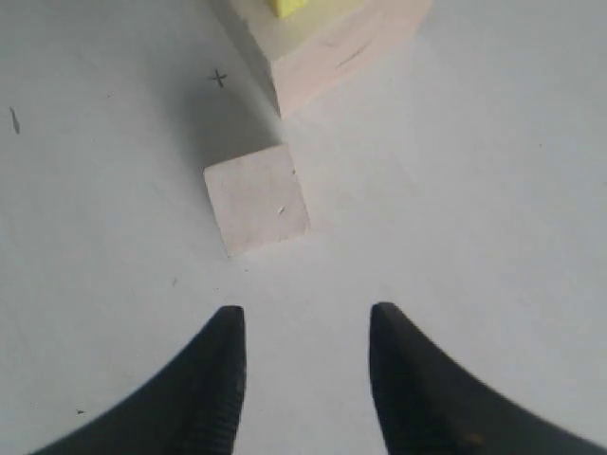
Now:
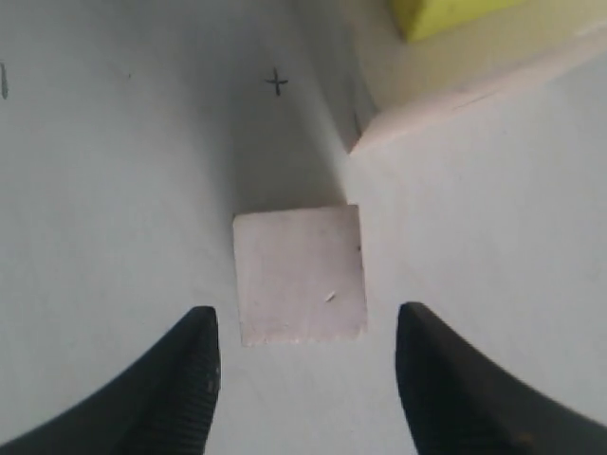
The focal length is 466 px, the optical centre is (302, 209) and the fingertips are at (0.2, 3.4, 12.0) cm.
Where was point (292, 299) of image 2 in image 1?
[254, 218]
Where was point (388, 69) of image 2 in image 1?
[271, 35]
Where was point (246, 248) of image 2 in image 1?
[215, 189]
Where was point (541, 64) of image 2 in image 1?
[382, 17]
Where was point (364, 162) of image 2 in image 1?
[293, 121]
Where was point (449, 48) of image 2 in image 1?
[306, 14]
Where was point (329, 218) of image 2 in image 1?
[268, 156]
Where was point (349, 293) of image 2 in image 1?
[293, 204]
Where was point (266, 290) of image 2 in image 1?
[236, 215]
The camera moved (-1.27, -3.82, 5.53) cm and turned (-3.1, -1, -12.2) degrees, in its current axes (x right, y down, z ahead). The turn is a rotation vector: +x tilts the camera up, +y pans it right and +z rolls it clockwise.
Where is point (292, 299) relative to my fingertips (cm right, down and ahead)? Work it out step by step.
Same point in image 1: (254, 218)
Lens distortion: small
Without the rotation = (254, 218) rotated by (3.1, 1, 12.2) degrees = (264, 183)
Shift in y = 183 - 299 = -116 px
Pixels from centre = 183 - 209 = -26 px
Depth = (focal length * move down - pixels from centre * move ahead) / shift = (466 * (-3.82) - (-26) * 5.53) / (-116) = (-1780.12 - (-143.78)) / (-116) = -1636.34 / (-116) = 14.1 cm
Right of the camera = (x - centre x) * depth / focal length = (292 - 302) * 14.1 / 466 = -0.3 cm
Down from the camera = (y - centre y) * depth / focal length = (299 - 209) * 14.1 / 466 = 2.7 cm
Offset = (right, down, depth) - fingertips = (-0.3, 2.7, 14.1) - (0.2, 3.4, 12.0) = (-0.5, -0.7, 2.1) cm
Is that point where the fingertips would close? no
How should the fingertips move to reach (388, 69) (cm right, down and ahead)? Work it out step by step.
Same point in image 1: (271, 35)
Lens distortion: small
Without the rotation = (271, 35) rotated by (3.1, 1, 12.2) degrees = (319, 4)
Shift in x = 319 - 388 = -69 px
Pixels from centre = 319 - 302 = 17 px
Depth = (focal length * move right - pixels from centre * move ahead) / shift = (466 * (-1.27) - 17 * 5.53) / (-69) = (-591.82 - 94.01) / (-69) = -685.83 / (-69) = 9.9 cm
Right of the camera = (x - centre x) * depth / focal length = (388 - 302) * 9.9 / 466 = 1.8 cm
Down from the camera = (y - centre y) * depth / focal length = (69 - 209) * 9.9 / 466 = -3.0 cm
Offset = (right, down, depth) - fingertips = (1.8, -3.0, 9.9) - (0.2, 3.4, 12.0) = (1.6, -6.4, -2.1) cm
Is that point where the fingertips would close? no
